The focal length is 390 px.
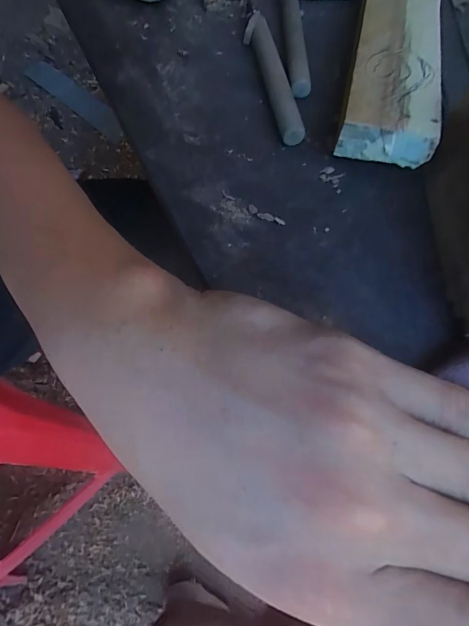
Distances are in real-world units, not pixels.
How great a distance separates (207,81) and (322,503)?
0.686 ft

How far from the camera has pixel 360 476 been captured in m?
0.105

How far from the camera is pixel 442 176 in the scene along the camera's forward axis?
169 millimetres

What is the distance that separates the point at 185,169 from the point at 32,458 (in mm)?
469

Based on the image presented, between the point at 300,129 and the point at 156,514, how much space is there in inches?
31.12

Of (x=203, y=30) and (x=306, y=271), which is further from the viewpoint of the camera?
(x=203, y=30)

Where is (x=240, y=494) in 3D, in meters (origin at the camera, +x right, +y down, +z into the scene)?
(0.001, 0.048, 0.111)

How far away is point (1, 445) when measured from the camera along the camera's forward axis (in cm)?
44.9

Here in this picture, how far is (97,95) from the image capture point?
129.6 cm

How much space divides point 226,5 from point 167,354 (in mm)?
251

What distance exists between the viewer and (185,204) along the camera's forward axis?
17.5cm

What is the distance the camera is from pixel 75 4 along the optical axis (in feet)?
0.798

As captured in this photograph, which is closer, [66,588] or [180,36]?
[180,36]

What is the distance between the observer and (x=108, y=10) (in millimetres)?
236

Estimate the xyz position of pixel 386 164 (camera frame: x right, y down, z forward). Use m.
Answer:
(0.071, -0.071, 0.182)

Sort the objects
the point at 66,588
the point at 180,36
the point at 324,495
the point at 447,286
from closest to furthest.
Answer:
the point at 324,495 < the point at 447,286 < the point at 180,36 < the point at 66,588

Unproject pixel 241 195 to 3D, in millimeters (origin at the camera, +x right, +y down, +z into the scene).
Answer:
(3, -55, 178)

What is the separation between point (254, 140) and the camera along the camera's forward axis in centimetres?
19.2

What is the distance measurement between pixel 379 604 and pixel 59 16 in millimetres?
2111

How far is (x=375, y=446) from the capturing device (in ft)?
0.360

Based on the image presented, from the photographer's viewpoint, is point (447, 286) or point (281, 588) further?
point (447, 286)

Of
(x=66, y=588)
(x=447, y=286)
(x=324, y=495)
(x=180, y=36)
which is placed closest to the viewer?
(x=324, y=495)

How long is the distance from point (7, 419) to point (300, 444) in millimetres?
452
